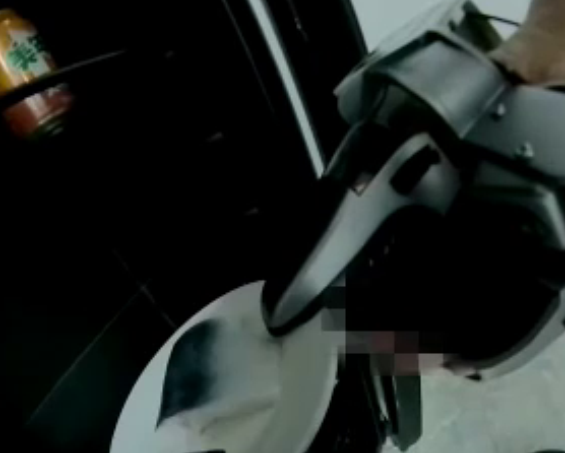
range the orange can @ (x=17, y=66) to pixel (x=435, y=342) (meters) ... 0.333
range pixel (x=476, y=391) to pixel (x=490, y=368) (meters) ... 0.589
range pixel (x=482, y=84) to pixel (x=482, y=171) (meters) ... 0.029
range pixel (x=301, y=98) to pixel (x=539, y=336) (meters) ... 0.198
